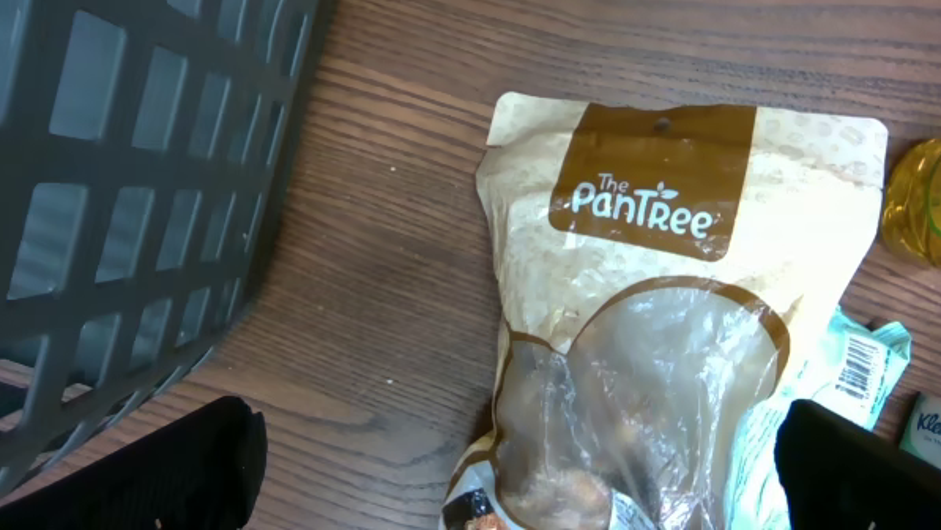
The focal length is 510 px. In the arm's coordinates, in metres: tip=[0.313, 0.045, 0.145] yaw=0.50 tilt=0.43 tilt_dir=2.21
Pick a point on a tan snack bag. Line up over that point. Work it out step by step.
Tan snack bag: at (675, 278)
Spot straight below the gripper: (519, 323)
Error right in the image ≈ 0.060 m
Error up in the image ≈ 0.020 m
Image right, in the arm's axes = (cos(yaw), sin(yaw)) = (cos(0.50), sin(0.50)) = (0.878, 0.479)
Image up, in the arm's axes = (-sin(yaw), cos(yaw)) = (-0.479, 0.878)
Move = error right × image right + error up × image up = 0.060 × (0.878, 0.479) + 0.020 × (-0.479, 0.878) = (0.043, 0.046) m
Target = tip + move = (0.313, 0.045) + (0.043, 0.046) = (0.356, 0.091) m
Length of the move = √(0.043² + 0.046²) = 0.063 m
Already lined up (within 0.02 m)? 0.063 ≥ 0.02, so no
